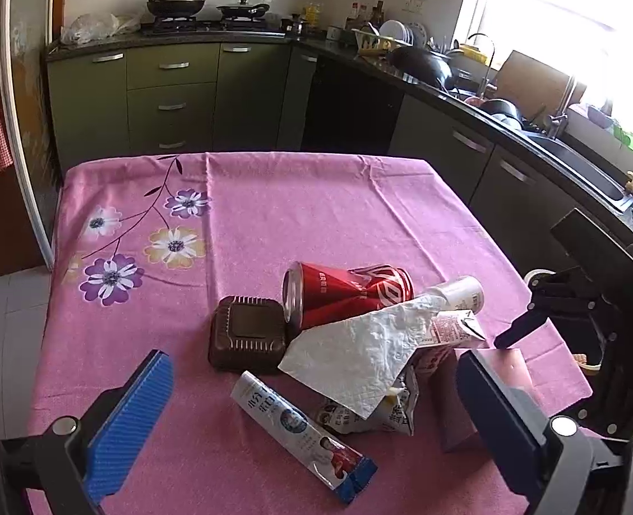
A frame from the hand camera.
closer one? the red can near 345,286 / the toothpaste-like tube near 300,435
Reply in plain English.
From the camera's viewpoint, the closer of the red can near 345,286 and the toothpaste-like tube near 300,435 is the toothpaste-like tube.

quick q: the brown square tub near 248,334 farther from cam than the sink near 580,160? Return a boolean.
false

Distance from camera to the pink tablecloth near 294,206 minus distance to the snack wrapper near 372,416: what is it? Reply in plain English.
Behind the snack wrapper near 372,416, at a greater camera distance, sits the pink tablecloth near 294,206, by 0.236 metres.

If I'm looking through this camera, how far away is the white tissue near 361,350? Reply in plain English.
The camera sees the white tissue near 361,350 at a depth of 0.255 metres.

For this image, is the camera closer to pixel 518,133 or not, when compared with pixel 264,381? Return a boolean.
false

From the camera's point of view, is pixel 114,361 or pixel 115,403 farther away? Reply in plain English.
Of pixel 115,403 and pixel 114,361, the more remote from the camera is pixel 114,361.

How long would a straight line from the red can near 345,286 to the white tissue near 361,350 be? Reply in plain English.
From the red can near 345,286 to the white tissue near 361,350 it is 0.058 metres.

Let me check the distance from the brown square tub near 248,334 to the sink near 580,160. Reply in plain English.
A straight line from the brown square tub near 248,334 to the sink near 580,160 would be 1.309 metres long.

